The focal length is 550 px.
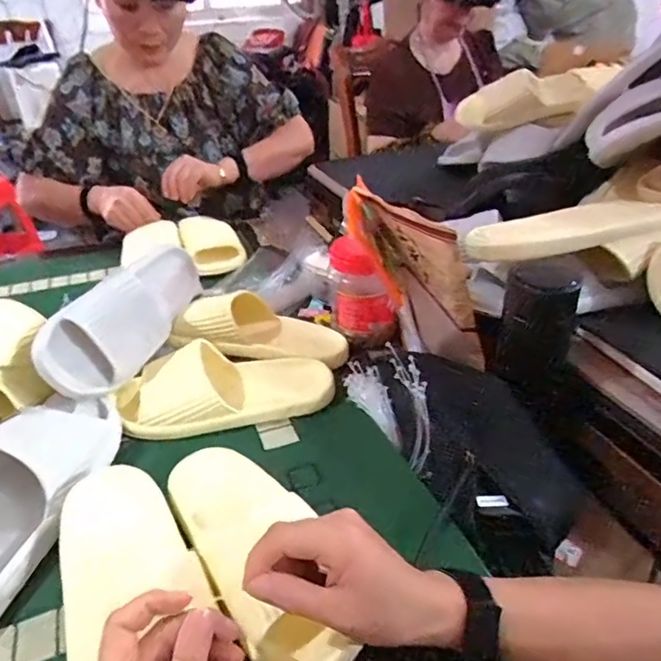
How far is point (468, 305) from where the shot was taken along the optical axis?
54.9cm

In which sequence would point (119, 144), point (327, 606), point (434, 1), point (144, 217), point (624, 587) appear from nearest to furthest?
1. point (327, 606)
2. point (624, 587)
3. point (144, 217)
4. point (119, 144)
5. point (434, 1)

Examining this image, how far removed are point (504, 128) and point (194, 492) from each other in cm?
84.3

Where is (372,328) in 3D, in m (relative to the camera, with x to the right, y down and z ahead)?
(0.057, -0.002, 0.735)

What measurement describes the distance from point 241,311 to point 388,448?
0.27 m

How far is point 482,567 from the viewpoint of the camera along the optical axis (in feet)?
1.48

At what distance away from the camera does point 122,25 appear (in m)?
0.98

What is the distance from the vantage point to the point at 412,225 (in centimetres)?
54.4

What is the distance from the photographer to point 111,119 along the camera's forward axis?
3.604 feet

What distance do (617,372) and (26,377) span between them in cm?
61.4

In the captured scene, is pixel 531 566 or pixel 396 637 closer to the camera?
pixel 396 637

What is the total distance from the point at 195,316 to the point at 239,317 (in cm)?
5.5

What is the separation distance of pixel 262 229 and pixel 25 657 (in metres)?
0.85

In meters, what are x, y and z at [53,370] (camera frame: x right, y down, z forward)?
(-0.286, 0.042, 0.567)

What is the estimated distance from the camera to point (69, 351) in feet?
1.92

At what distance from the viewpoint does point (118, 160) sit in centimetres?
113.8

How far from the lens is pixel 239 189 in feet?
4.04

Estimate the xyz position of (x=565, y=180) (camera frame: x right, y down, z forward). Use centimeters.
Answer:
(31.4, -20.1, 73.4)

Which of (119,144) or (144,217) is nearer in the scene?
(144,217)

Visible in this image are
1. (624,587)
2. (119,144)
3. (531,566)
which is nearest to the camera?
(624,587)

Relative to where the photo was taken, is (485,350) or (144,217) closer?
(485,350)

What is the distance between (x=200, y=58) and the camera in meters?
1.12

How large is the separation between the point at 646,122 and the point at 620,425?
1.103ft
